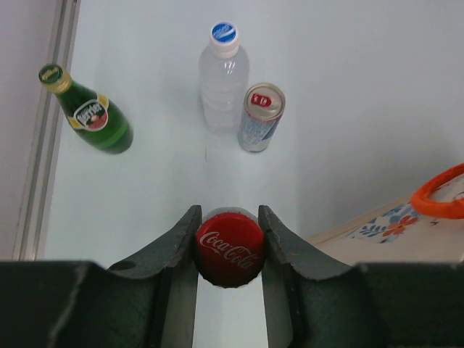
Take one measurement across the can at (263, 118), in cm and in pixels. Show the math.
True size ≈ 4.7 cm
Opposite edges: (242, 114), (278, 121)
Apparent size = √((278 - 242)² + (121 - 114)²) = 37 px
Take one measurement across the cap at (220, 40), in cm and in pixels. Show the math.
True size ≈ 3.0 cm
Opposite edges: (209, 40), (238, 40)
Apparent size = 238 - 209 = 29 px
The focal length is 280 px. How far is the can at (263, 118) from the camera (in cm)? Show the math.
Distance = focal length · true size / apparent size = 280 · 4.7 / 37 = 35.6 cm
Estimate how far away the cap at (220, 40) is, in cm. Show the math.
Distance = focal length · true size / apparent size = 280 · 3.0 / 29 = 29.0 cm
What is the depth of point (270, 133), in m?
0.397
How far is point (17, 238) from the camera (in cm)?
46.2
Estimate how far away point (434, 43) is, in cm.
54.6
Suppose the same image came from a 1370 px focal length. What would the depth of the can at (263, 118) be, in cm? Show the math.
Distance = focal length · true size / apparent size = 1370 · 4.7 / 37 = 174.0 cm
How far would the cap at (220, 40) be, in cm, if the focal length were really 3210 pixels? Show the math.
Distance = focal length · true size / apparent size = 3210 · 3.0 / 29 = 332.1 cm
